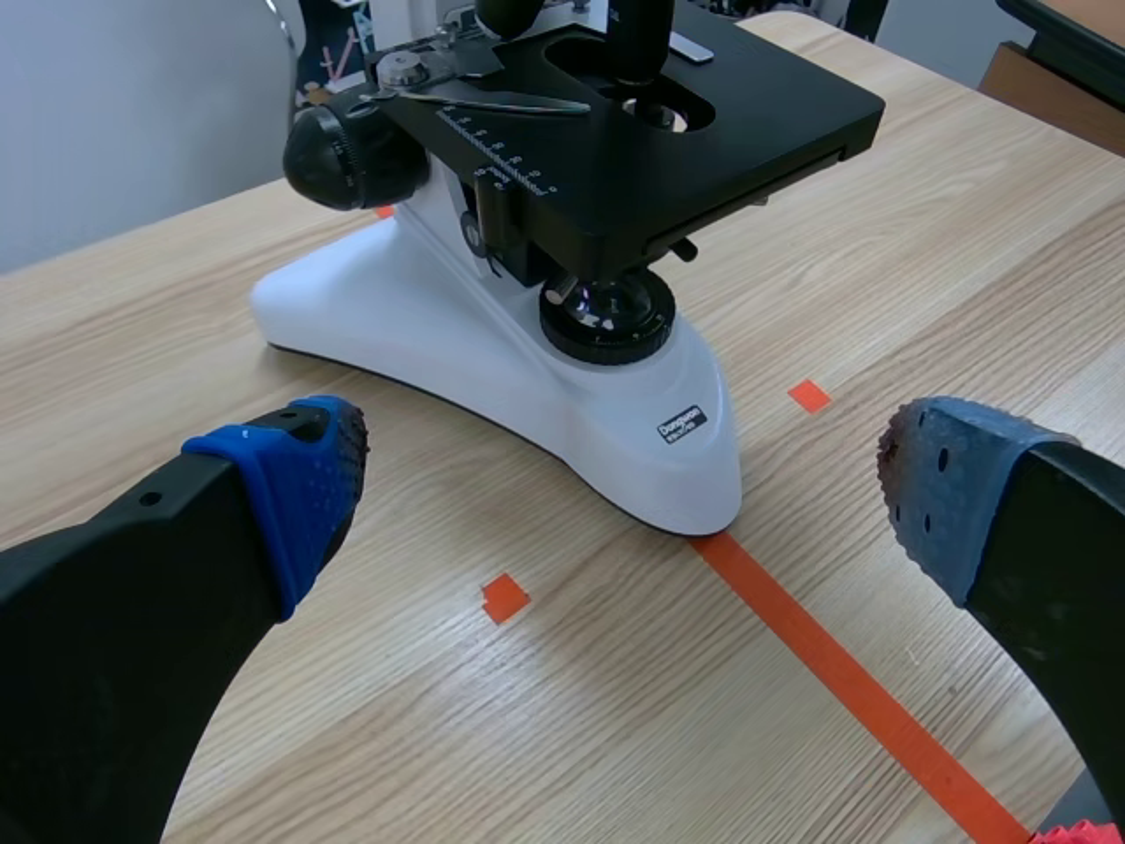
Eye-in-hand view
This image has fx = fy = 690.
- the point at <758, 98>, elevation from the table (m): 0.188
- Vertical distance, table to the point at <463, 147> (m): 0.182
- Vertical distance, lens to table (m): 0.305
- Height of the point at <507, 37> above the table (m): 0.189
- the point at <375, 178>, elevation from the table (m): 0.132
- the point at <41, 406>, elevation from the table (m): 0.000
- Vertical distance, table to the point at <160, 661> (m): 0.228
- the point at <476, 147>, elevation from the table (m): 0.185
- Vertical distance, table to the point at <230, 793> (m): 0.000
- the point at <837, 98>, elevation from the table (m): 0.187
